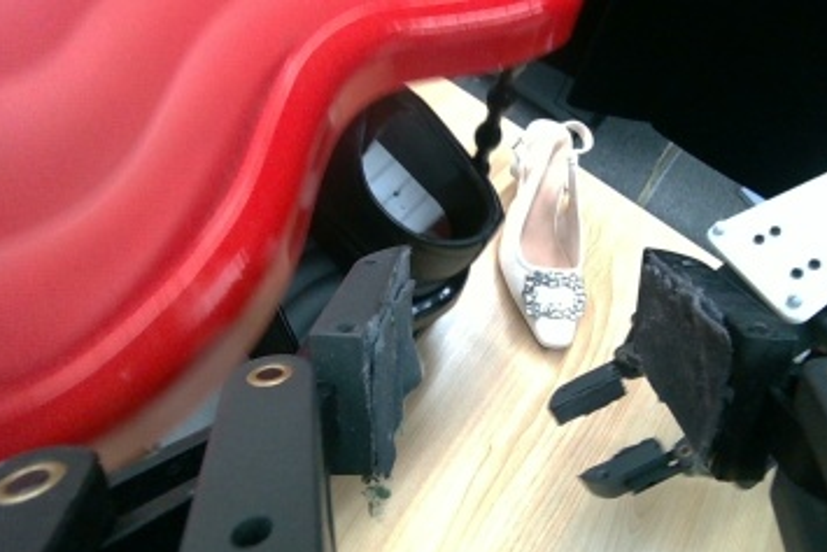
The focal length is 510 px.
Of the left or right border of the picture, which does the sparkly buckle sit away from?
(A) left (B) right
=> A
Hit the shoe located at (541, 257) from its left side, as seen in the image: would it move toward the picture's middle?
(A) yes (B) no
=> B
